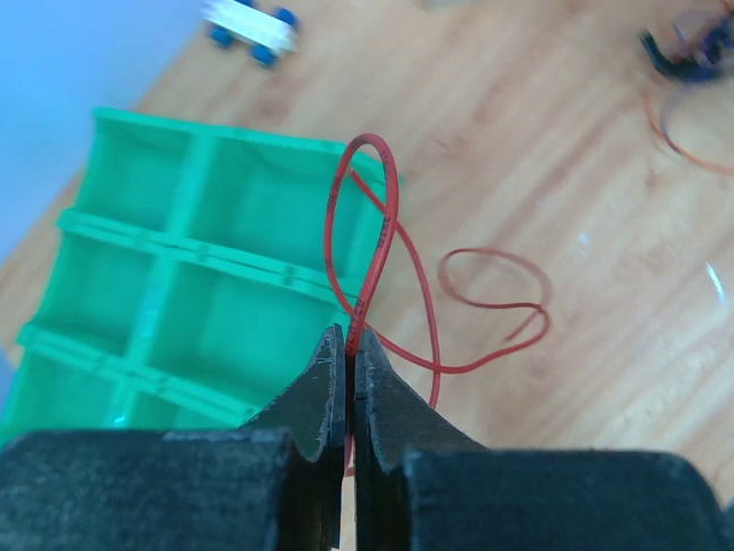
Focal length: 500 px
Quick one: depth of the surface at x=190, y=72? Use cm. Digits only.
58.3
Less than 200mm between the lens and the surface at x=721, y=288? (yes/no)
no
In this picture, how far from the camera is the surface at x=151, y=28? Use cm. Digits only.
54.5
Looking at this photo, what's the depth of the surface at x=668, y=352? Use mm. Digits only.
406
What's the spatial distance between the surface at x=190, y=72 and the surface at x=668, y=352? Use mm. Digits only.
574
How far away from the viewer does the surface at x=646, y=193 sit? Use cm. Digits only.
43.2
